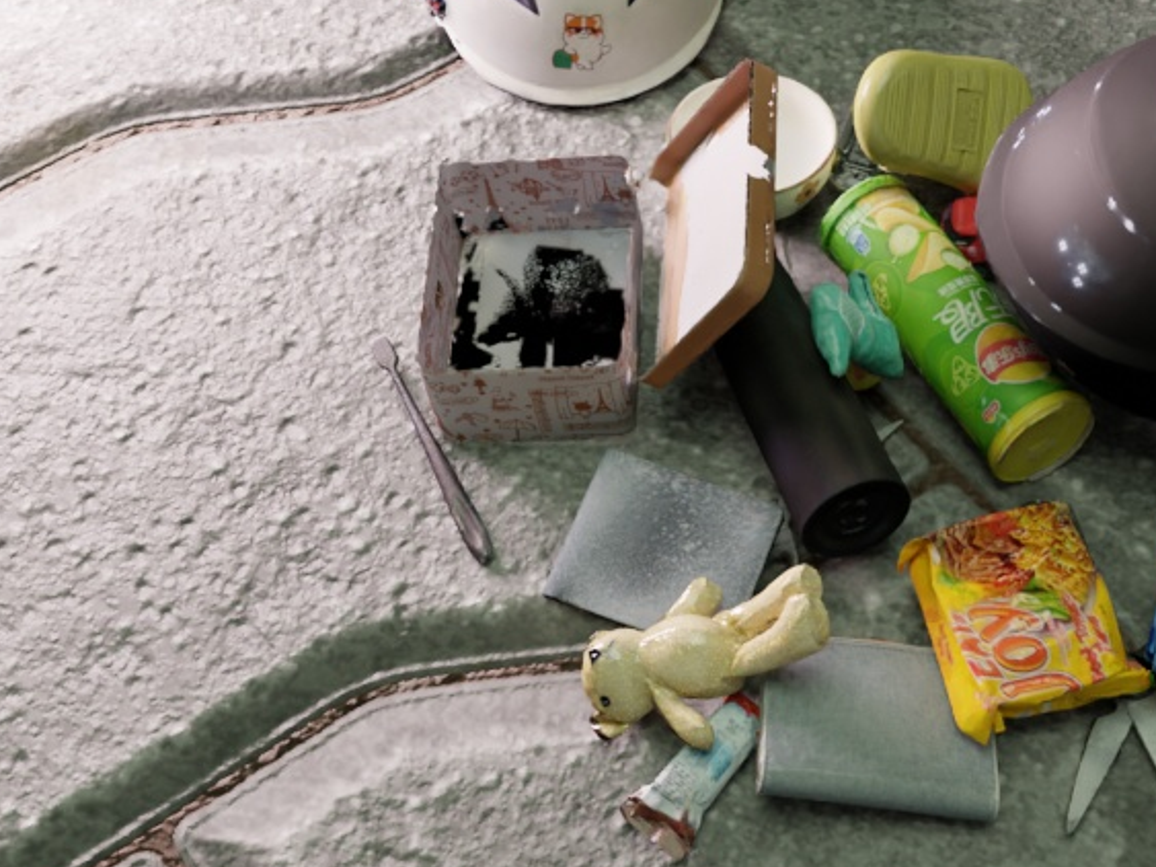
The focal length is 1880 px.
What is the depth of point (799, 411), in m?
1.11
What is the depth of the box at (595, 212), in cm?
116.6
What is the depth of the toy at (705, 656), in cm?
102.3
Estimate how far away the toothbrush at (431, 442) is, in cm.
116.5
